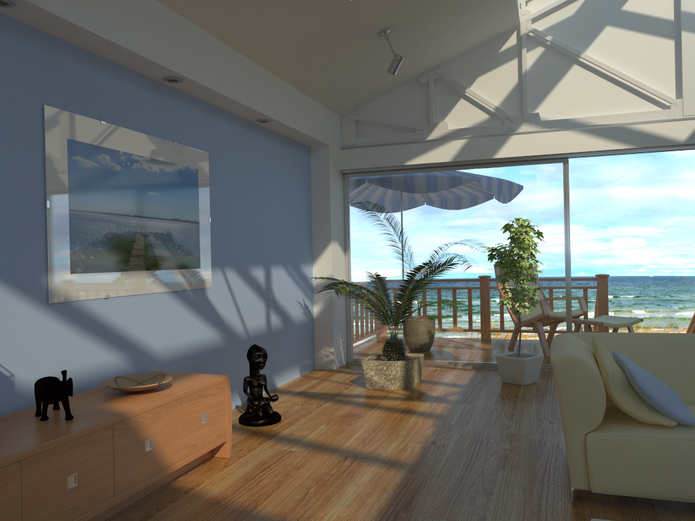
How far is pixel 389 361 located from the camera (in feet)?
16.1

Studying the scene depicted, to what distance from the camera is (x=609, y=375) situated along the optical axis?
2.58 meters

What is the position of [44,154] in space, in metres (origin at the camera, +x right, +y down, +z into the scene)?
(-1.43, -0.50, 2.84)

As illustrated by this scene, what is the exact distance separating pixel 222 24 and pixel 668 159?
32.5 ft

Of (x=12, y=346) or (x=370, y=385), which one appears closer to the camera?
(x=12, y=346)

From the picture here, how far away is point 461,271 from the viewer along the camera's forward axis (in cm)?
589

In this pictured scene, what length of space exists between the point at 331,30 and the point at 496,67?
2.04 meters

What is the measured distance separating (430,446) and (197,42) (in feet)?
9.22

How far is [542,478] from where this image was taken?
2.93 metres

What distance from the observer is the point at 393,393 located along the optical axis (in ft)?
15.8

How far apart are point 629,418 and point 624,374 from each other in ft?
0.64

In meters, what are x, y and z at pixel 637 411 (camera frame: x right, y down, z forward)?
(1.23, 0.64, 2.55)

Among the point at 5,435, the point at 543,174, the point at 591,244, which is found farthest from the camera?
the point at 591,244

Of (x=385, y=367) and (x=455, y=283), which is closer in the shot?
(x=385, y=367)

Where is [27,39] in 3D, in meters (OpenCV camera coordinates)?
(-1.47, -1.01, 2.76)

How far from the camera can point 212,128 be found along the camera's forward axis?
4.25 meters

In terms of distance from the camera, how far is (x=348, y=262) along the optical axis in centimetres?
626

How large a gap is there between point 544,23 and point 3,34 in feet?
15.2

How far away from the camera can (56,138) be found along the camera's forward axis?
290 cm

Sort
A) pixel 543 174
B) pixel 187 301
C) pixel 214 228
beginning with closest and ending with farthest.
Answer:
pixel 187 301, pixel 214 228, pixel 543 174

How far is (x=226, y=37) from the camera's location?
3.97m

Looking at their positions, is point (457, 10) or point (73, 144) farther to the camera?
point (457, 10)

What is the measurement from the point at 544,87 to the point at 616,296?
7.10m
